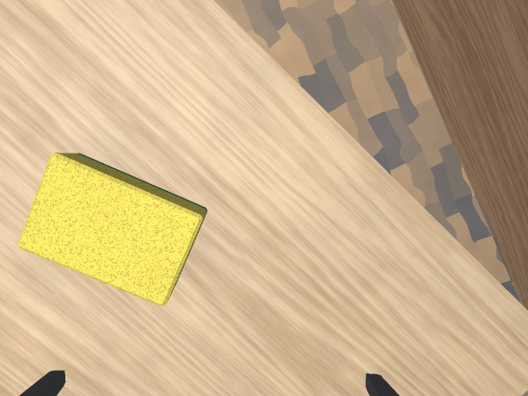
what in-plane offset gets the end effector aligned with the sponge @ <111, 226> in the wrist cam view
Measure in centimetres.
7.0cm to the left and 3.0cm up

Let me know the depth of the sponge @ <111, 226>. Measure in centimetres.
Approximately 24.0cm

How much should the claw move across and up or down to aim at the spot at <236, 141> (centimetres)?
0.3cm to the right and 8.0cm up

do i go right to grab the spot at <335, 316>? (Y/N)
Y

How far must I push the gripper forward so the fingertips line up with the spot at <335, 316> (centimetres)?
Approximately 14.7cm

